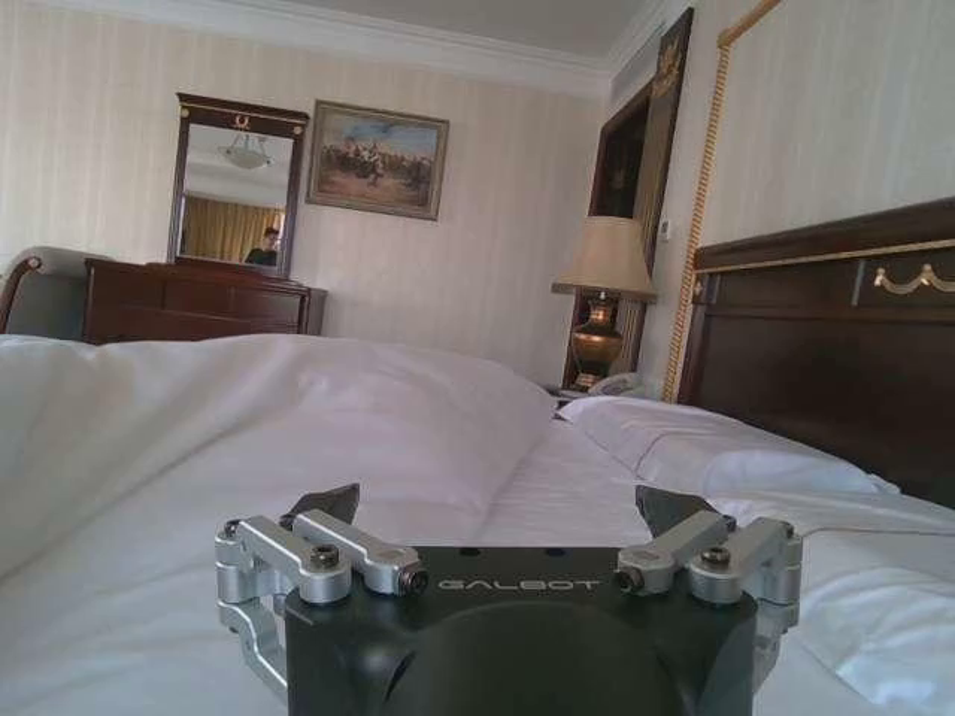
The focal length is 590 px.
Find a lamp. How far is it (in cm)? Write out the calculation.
Pixel: (608, 264)
Edges: (594, 216), (616, 357)
Apparent size = sqrt((616 - 594)^2 + (357 - 216)^2) = 143 px
Actual size ≈ 58.2 cm
Depth = focal length * actual size / apparent size = 590 * 58.2 / 143 = 240.1 cm
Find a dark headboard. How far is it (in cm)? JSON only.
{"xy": [808, 351], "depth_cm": 136.7}
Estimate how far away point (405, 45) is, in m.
3.449
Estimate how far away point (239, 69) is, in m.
3.383
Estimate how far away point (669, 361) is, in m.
2.181
